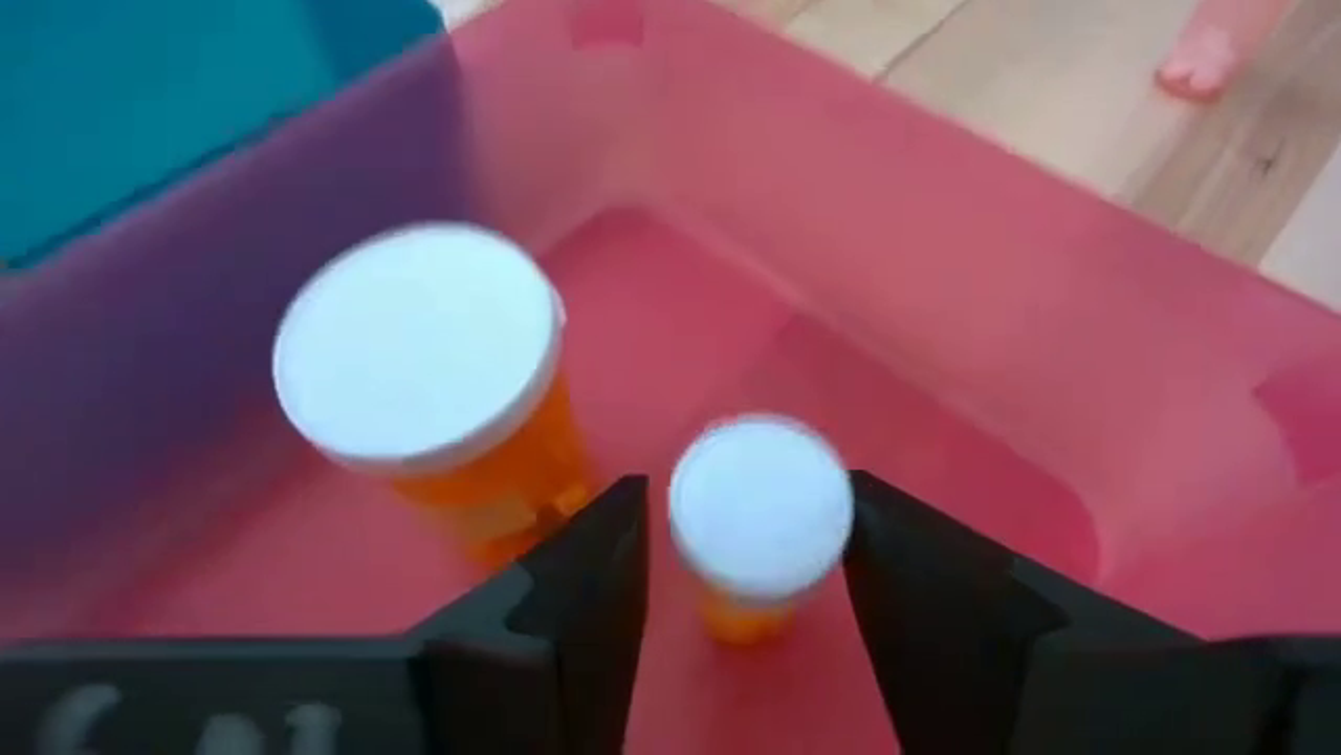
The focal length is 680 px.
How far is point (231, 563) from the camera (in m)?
0.163
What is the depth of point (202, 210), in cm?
13.3
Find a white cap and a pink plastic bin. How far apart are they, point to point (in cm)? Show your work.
White cap: at (761, 485), depth ≈ 9.7 cm
Pink plastic bin: at (822, 265), depth ≈ 18.8 cm
Gap across the image ≈ 5.5 cm
Depth gap = 18.8 - 9.7 = 9.1 cm
Distance = sqrt(gap across the image^2 + depth gap^2) = sqrt(5.5^2 + 9.1^2) = 10.6 cm
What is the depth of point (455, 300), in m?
0.110
